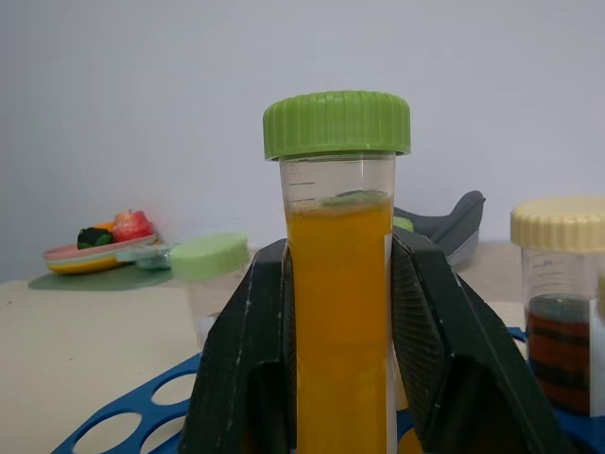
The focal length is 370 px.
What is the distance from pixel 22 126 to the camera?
842 millimetres

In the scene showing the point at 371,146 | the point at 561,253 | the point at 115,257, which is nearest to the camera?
the point at 371,146

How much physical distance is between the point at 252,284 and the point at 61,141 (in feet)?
3.017

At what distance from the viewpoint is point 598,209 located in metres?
0.125

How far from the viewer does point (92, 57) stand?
2.499ft

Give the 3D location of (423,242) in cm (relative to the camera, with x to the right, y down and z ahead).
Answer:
(2.8, 0.4, 8.3)

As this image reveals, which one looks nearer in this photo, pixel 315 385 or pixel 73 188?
pixel 315 385

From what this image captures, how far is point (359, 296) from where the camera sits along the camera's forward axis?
82 mm

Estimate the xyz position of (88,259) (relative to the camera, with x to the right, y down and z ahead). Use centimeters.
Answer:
(-36.2, 6.0, 64.2)

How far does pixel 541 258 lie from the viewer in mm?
137

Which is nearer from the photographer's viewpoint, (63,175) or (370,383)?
(370,383)

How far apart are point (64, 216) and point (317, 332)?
945mm

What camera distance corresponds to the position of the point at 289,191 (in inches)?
3.33

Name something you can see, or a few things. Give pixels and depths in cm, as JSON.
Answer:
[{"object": "yellow tube", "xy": [340, 313], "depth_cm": 8.3}]

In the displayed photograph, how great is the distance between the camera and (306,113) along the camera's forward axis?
0.244 ft

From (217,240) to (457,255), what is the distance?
324 mm

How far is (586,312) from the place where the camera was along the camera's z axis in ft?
0.439

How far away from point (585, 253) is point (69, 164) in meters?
0.929
